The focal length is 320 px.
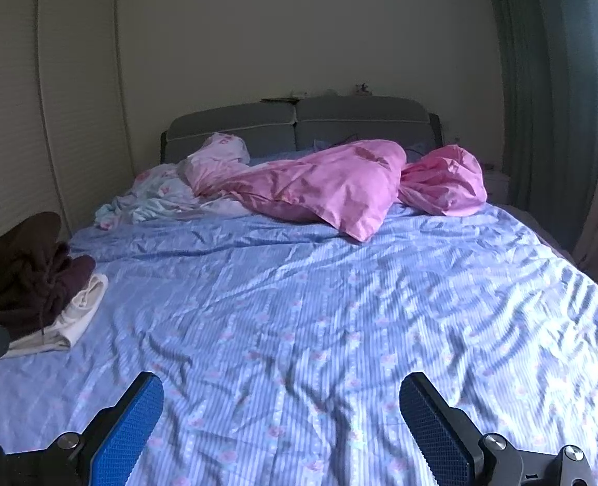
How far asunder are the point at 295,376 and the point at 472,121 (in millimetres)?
2361

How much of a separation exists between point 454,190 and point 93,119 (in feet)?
7.402

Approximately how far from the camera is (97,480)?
0.170 ft

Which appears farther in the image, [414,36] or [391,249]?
[414,36]

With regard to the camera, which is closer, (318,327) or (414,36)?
(318,327)

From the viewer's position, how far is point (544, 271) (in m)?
0.592

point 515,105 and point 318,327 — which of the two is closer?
point 318,327

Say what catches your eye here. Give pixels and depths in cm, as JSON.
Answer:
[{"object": "sheet", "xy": [328, 313], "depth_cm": 54.5}]

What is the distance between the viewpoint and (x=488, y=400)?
344mm

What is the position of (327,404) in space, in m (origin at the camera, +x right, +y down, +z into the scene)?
(0.039, 0.208, 0.378)

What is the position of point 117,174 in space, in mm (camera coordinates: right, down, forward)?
(-1388, -571, 2171)

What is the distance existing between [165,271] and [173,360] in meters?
0.296

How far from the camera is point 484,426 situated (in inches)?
12.20

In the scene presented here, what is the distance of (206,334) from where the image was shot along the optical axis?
0.509 metres

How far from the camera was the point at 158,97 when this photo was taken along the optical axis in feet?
7.072

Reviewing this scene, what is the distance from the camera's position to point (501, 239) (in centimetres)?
75.5

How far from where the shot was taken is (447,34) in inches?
70.76

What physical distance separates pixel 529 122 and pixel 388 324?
1979 millimetres
